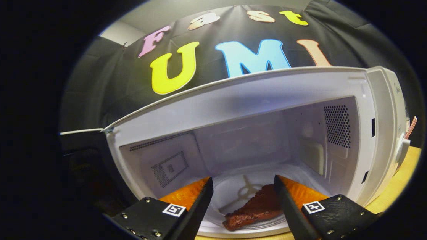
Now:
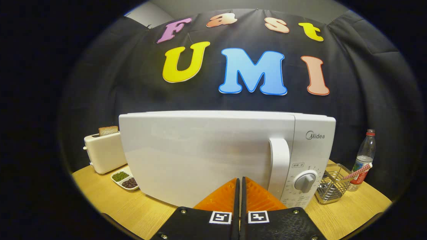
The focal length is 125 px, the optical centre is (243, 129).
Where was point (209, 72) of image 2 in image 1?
[206, 73]
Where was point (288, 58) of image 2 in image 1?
[286, 44]
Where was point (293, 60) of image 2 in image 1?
[291, 45]
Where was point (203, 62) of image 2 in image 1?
[196, 62]
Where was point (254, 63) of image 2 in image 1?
[255, 53]
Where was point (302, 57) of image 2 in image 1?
[297, 41]
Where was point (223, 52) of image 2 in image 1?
[217, 47]
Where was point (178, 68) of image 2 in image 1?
[169, 76]
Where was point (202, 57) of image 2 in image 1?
[194, 58]
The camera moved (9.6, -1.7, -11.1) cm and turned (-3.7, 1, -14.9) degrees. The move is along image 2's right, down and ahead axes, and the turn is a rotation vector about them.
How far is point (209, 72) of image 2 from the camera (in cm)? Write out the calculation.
In image 1: (206, 73)
Lens distortion: too large to triangulate
Depth ≈ 57.8 cm
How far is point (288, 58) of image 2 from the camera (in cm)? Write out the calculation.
In image 1: (286, 44)
Lens distortion: too large to triangulate
Depth ≈ 57.1 cm
